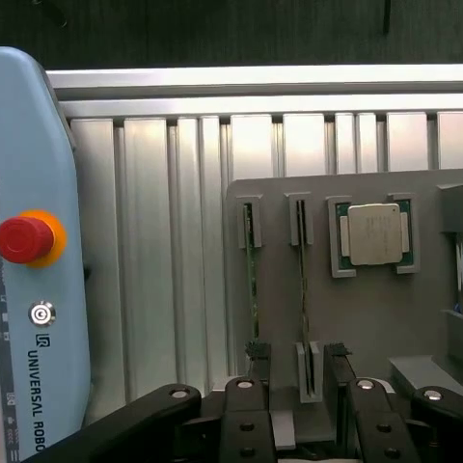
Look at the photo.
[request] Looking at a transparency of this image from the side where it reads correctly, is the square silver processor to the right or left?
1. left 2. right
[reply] 2
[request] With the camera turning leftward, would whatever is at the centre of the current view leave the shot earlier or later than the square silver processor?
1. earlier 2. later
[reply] 2
